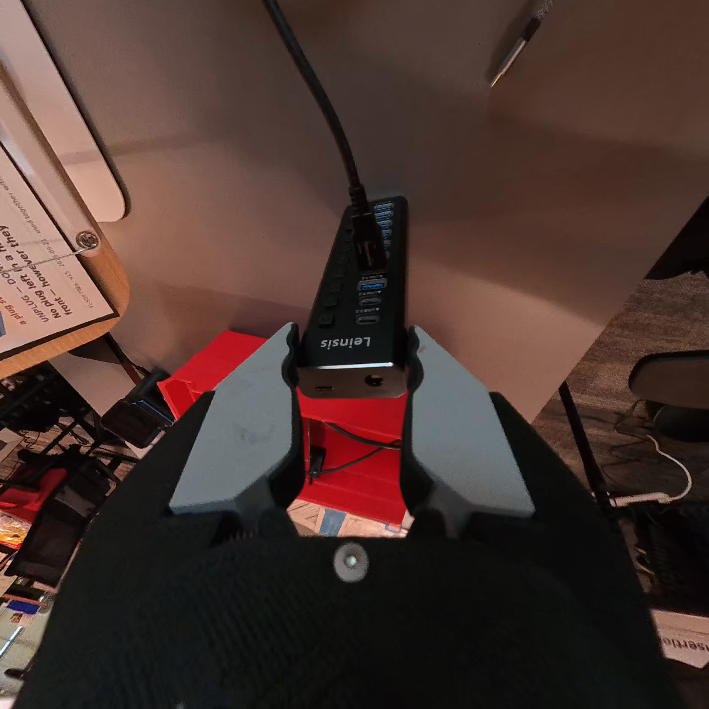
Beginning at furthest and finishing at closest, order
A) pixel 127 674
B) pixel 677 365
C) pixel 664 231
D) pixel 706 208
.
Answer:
1. pixel 677 365
2. pixel 706 208
3. pixel 664 231
4. pixel 127 674

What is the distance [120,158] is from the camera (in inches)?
9.95

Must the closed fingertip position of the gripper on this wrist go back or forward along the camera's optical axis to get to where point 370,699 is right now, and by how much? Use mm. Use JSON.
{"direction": "back", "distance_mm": 115}

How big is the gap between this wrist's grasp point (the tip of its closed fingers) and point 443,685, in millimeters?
128

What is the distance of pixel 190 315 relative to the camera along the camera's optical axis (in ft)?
1.196

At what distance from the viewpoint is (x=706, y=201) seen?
0.999ft

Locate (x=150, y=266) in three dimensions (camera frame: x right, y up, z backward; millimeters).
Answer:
(-222, 96, -325)

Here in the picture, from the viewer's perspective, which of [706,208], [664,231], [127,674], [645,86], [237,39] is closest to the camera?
[127,674]

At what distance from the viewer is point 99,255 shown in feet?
0.738

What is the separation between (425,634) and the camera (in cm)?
4.2

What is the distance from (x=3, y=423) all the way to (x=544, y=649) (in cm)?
84.2

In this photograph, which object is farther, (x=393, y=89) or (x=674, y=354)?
(x=674, y=354)

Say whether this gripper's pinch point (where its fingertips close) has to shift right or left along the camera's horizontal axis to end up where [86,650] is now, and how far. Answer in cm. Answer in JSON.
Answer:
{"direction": "left", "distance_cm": 3.9}

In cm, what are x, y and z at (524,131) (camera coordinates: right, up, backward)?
(10.8, 14.2, -18.9)

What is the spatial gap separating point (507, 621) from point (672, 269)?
0.526 meters

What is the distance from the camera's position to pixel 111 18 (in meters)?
0.193

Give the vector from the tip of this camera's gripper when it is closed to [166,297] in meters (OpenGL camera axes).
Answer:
(-0.222, 0.052, -0.200)

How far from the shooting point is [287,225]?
0.263 metres

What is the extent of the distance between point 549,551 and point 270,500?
5.7 centimetres

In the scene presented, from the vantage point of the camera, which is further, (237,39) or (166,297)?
(166,297)

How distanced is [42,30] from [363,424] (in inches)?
14.50

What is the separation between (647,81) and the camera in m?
0.165

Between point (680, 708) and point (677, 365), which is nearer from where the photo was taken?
point (680, 708)

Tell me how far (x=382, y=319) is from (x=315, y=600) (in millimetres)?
108

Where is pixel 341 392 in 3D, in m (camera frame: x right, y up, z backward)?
(-0.006, -0.018, -0.139)

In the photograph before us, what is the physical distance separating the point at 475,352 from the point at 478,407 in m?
0.247

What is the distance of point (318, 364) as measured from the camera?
128 millimetres
